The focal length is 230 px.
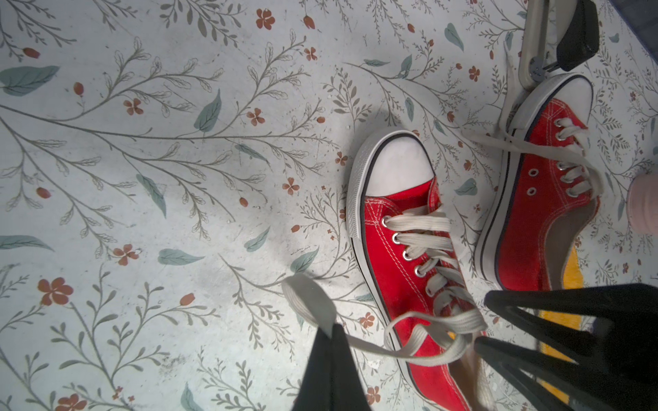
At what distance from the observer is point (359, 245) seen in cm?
20.3

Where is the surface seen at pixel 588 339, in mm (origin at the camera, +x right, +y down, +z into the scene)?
(155, 75, 137)

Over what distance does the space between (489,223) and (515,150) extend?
79 mm

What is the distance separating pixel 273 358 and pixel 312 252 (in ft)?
0.307

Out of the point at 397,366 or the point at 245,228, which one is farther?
the point at 397,366

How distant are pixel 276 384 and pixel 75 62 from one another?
0.280 m

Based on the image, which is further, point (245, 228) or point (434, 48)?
point (434, 48)

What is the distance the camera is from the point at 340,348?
0.257 feet

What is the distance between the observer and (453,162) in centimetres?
26.1

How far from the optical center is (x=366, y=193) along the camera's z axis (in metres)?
0.192

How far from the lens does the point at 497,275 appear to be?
0.246 meters

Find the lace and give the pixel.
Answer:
[374, 347]

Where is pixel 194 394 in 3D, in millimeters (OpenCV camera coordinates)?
(-108, 144, 187)

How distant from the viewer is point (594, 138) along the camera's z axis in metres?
0.337

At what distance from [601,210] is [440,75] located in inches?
13.07

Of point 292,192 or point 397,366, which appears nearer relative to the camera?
point 292,192

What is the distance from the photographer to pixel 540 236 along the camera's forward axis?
21.9 cm

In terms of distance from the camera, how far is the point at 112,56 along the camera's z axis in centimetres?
16.7
